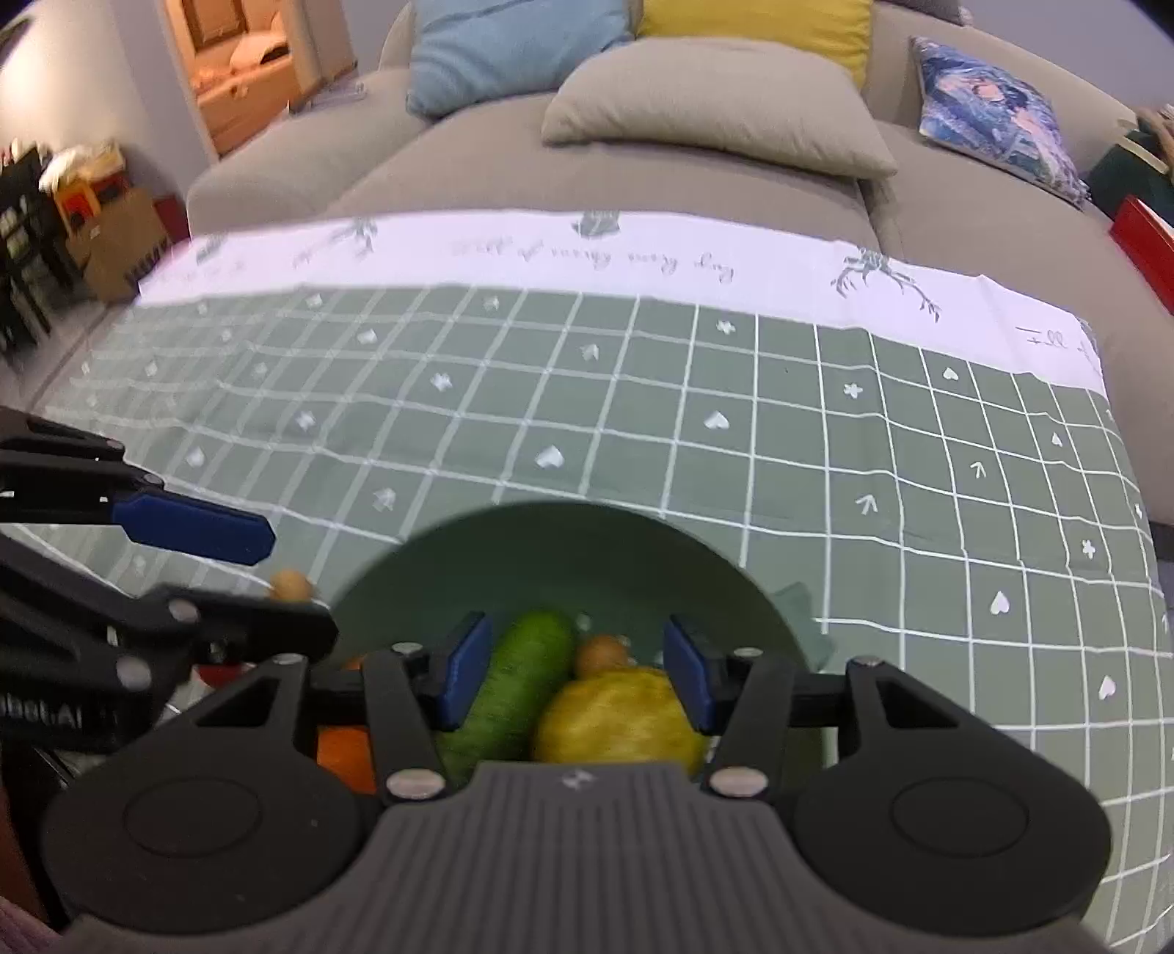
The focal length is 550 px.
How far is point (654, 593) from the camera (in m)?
0.224
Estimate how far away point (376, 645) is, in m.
0.211
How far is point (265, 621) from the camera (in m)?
0.121
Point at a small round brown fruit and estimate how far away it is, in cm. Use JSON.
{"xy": [601, 654], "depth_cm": 23.6}
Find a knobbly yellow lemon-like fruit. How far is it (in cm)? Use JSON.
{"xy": [617, 713], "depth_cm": 18.7}
